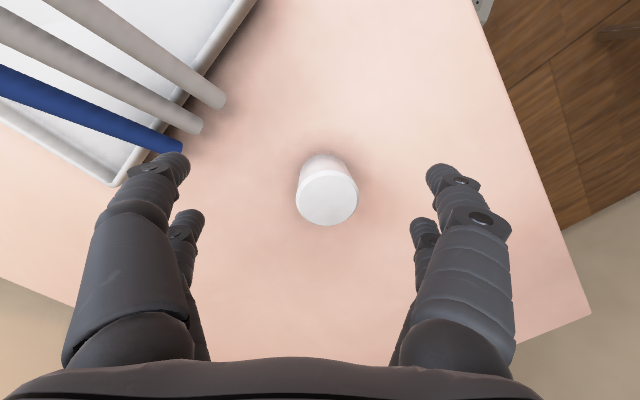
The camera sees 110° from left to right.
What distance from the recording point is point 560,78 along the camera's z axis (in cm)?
106.2

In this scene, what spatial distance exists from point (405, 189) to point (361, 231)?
99 millimetres

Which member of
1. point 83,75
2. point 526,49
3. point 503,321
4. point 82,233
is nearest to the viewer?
point 503,321

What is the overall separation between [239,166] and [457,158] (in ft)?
1.025

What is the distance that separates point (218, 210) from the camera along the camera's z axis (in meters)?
0.347

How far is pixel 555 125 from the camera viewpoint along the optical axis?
3.844 feet

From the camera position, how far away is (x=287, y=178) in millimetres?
327

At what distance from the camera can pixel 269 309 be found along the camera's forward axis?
1.541 ft

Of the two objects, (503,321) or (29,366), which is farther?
(29,366)

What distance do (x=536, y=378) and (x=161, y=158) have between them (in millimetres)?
1892

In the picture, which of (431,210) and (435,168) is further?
(431,210)

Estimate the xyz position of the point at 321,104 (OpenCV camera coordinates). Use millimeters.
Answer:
(2, -119, 280)

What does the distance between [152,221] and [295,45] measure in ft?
0.829

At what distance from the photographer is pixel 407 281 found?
44.9 cm

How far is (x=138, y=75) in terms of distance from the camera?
250 mm

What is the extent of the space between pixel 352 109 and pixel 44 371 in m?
0.709

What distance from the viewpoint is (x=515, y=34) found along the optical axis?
38.06 inches

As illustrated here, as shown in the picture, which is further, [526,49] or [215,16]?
[526,49]

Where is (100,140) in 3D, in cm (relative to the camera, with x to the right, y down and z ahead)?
(-27.6, -7.5, 28.2)

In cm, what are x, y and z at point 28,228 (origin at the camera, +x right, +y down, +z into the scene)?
(-44.9, 4.4, 34.5)

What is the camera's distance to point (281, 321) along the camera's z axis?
49.2 cm

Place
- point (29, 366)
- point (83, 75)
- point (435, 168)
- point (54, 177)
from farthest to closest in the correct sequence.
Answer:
point (29, 366), point (54, 177), point (83, 75), point (435, 168)

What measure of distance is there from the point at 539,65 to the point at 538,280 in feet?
3.649
